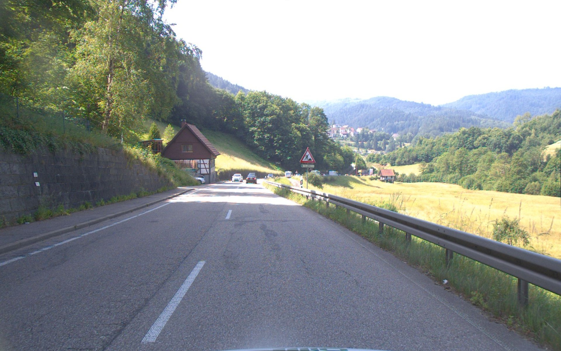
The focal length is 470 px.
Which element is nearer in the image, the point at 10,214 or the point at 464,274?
the point at 464,274

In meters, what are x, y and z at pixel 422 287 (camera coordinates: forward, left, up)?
(6.31, -1.84, -1.46)

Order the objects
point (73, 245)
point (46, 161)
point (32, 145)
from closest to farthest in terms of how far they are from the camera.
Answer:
point (73, 245)
point (32, 145)
point (46, 161)

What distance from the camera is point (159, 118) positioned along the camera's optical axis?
115 feet

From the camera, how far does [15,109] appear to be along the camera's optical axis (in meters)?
15.3

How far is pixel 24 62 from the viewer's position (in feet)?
78.9

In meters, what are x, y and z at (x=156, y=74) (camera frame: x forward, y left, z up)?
(34.76, 9.46, 6.87)

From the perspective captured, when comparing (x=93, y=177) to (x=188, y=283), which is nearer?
(x=188, y=283)

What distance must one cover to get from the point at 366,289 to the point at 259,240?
15.8 ft

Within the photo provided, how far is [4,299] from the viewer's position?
18.7 ft

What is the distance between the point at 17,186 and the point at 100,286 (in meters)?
8.28

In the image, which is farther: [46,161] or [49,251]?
[46,161]

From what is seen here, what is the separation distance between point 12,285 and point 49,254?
2.61 metres

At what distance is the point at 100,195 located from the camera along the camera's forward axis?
1984 centimetres

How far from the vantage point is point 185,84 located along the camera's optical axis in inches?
1476

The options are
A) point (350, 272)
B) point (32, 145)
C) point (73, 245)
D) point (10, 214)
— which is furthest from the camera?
point (32, 145)

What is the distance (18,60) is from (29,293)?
24597 millimetres

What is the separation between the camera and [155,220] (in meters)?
15.3

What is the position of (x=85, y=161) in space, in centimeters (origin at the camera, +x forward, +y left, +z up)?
(1866, 790, 41)

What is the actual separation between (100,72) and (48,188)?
22.8m

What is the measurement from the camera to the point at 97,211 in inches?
688

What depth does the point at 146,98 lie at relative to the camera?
32.9 m

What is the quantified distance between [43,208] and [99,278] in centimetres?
829
